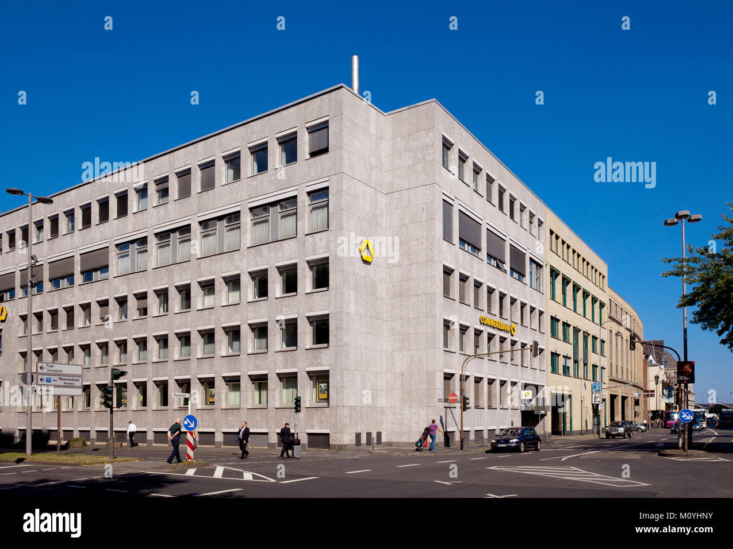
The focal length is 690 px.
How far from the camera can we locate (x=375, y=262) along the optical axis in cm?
4409

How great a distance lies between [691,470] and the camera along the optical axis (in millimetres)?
24615

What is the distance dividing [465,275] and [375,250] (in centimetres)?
825

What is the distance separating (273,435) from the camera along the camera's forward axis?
4195 cm

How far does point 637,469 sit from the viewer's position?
81.6 ft

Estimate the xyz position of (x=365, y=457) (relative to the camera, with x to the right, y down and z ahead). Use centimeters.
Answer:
(-3, 898, 3353)

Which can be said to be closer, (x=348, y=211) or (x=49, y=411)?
(x=348, y=211)

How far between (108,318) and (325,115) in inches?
986

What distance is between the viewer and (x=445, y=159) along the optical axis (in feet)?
156

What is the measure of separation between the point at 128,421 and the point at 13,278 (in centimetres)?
2328

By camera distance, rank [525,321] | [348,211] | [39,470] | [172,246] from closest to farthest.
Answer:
[39,470] → [348,211] → [172,246] → [525,321]

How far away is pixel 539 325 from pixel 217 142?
3474 cm

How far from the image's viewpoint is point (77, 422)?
179 feet

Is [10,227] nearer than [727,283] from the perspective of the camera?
No

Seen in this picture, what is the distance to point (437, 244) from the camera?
44240 millimetres

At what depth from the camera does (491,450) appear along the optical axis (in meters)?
39.1

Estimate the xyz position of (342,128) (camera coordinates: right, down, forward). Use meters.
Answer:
(-1.47, -8.94, 41.88)

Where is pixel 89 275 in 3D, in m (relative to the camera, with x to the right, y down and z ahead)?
(-23.16, 0.12, 57.49)

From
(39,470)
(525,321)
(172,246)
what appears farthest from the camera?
(525,321)

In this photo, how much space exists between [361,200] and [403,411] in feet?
44.6

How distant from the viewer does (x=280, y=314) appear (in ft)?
141

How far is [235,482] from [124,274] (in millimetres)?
37505

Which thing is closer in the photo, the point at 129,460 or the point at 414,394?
the point at 129,460
